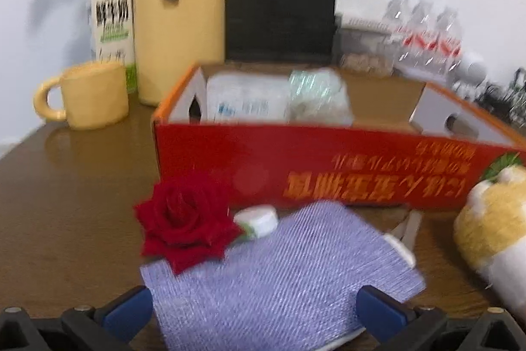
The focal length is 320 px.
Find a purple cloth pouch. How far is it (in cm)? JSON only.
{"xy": [281, 295], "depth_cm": 15.7}
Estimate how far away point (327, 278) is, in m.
0.166
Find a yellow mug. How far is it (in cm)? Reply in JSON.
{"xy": [93, 87], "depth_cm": 34.9}
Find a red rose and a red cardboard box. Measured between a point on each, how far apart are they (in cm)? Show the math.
Red rose: at (186, 219), depth ≈ 16.2 cm
Red cardboard box: at (401, 155), depth ≈ 20.8 cm
Offset across the image ≈ 14.5 cm
Depth offset = 20.8 - 16.2 = 4.6 cm
Total distance = √(offset across the image² + depth offset²) = √(14.5² + 4.6²) = 15.2 cm
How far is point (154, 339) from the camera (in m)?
0.147
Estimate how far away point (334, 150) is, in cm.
20.4
